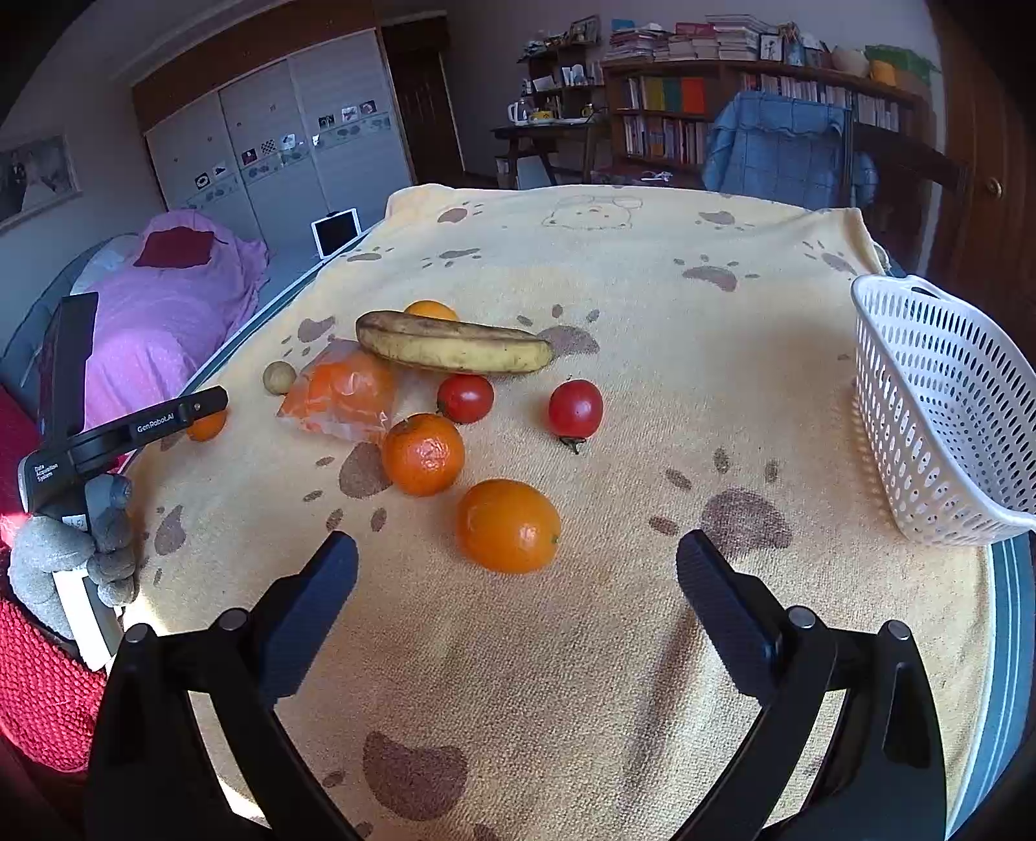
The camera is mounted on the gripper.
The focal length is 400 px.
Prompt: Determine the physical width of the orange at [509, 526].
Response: 39 millimetres.

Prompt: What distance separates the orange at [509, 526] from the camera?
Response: 139 millimetres.

